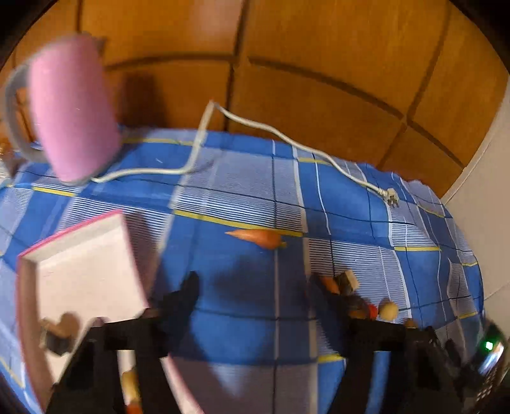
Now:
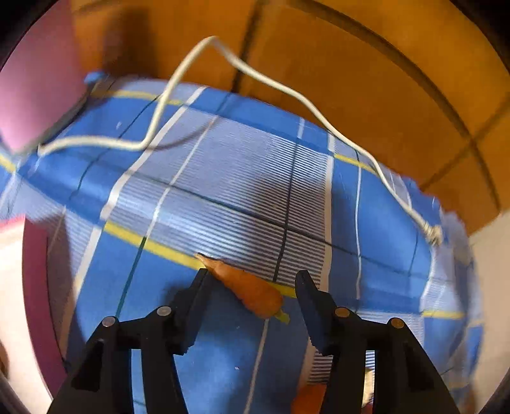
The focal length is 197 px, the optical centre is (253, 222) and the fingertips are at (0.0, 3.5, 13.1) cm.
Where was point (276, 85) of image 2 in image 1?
[255, 124]
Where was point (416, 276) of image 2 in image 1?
[377, 222]
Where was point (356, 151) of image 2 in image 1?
[312, 153]
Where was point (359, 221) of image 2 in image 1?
[321, 193]
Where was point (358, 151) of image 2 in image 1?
[314, 153]
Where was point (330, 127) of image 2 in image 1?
[292, 143]
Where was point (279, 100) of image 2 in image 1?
[256, 131]
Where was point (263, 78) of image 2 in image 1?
[247, 121]
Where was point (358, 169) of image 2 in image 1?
[315, 164]
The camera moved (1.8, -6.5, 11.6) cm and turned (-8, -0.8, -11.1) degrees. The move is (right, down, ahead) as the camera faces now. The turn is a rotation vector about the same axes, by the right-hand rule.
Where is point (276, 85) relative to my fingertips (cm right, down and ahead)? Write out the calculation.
Same point in image 1: (255, 124)
Lens distortion: too large to triangulate
Depth ≈ 16.5 cm
Right of the camera ≈ 2.4 cm
Down from the camera ≈ -14.1 cm
From the fingertips = (right, down, depth) - fingertips = (2.4, -14.1, 16.5) - (0.0, 3.5, 13.1) = (2.4, -17.6, 3.4) cm
Would the fingertips close on that exact spot? no
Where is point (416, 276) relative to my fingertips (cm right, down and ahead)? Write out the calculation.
Same point in image 1: (377, 222)
Lens distortion: too large to triangulate
Depth ≈ 17.1 cm
Right of the camera ≈ 20.1 cm
Down from the camera ≈ 6.6 cm
From the fingertips = (right, down, depth) - fingertips = (20.1, 6.6, 17.1) - (0.0, 3.5, 13.1) = (20.1, 3.1, 4.0) cm
Would the fingertips close on that exact spot? no
